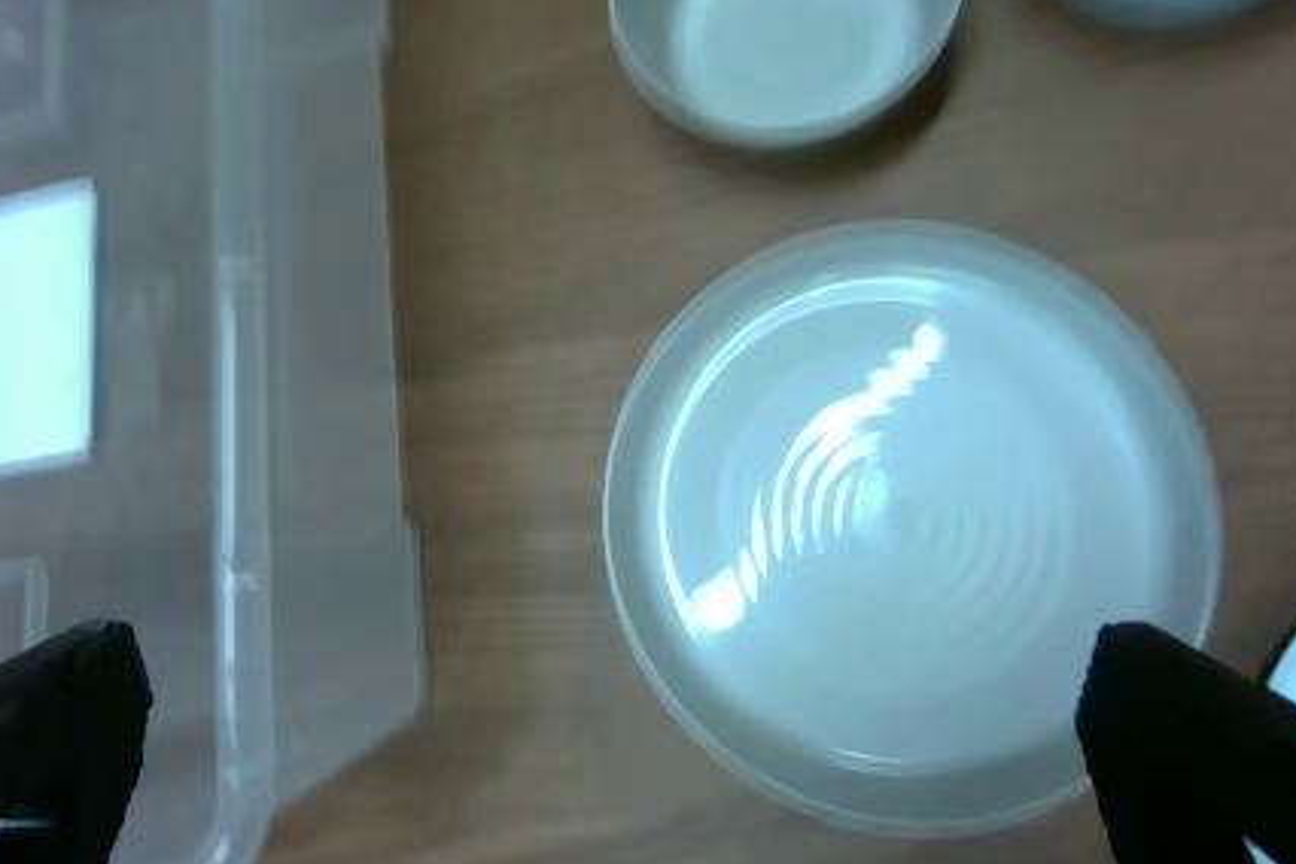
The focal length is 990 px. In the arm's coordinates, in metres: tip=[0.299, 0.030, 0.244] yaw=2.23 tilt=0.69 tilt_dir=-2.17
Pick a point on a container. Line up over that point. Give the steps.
Container: at (16, 415)
Going straight down, the gripper lands at: (785, 586)
Error right in the image ≈ -0.332 m
Error up in the image ≈ 0.066 m
Image right, in the arm's axes = (cos(yaw), sin(yaw)) = (cos(2.23), sin(2.23)) = (-0.612, 0.790)
Image up, in the arm's axes = (-sin(yaw), cos(yaw)) = (-0.790, -0.612)
Move = error right * image right + error up * image up = -0.332 * (-0.612, 0.790) + 0.066 * (-0.790, -0.612) = (0.151, -0.303) m
Goal = tip + move = (0.299, 0.030) + (0.151, -0.303) = (0.450, -0.273) m
Distance to move = sqrt(0.151^2 + (-0.303)^2) = 0.339 m
Lined up to begin with (within 0.02 m)? 0.339 >= 0.02, so no
